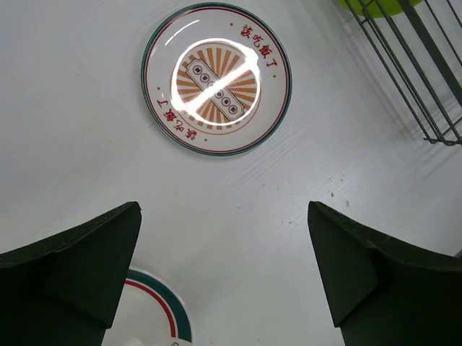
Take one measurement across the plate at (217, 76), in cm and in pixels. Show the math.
Real span ~ 17.9 cm
Edge pixels: (141, 79), (291, 79)
Span in the image = 291 - 141 = 150 px
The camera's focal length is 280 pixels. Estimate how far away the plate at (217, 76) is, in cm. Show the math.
Depth = focal length * real span / span in the image = 280 * 17.9 / 150 = 33.4 cm
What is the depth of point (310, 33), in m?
0.368
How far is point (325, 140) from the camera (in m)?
0.379
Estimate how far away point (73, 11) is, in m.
0.314
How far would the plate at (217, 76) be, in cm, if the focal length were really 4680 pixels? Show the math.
Depth = focal length * real span / span in the image = 4680 * 17.9 / 150 = 558.5 cm
